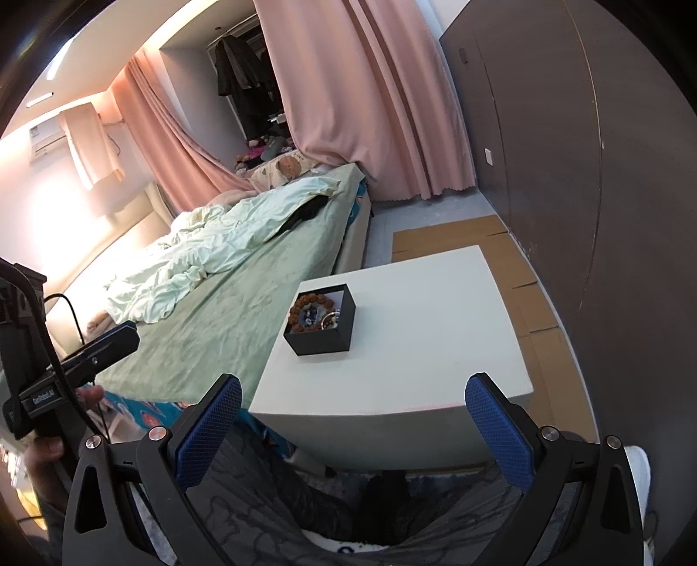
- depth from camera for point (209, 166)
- Its depth is about 1.79 m.
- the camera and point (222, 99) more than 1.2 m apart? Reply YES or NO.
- YES
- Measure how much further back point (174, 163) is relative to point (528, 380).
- 1.51 m more distance.
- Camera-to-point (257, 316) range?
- I'd say 0.63 m.
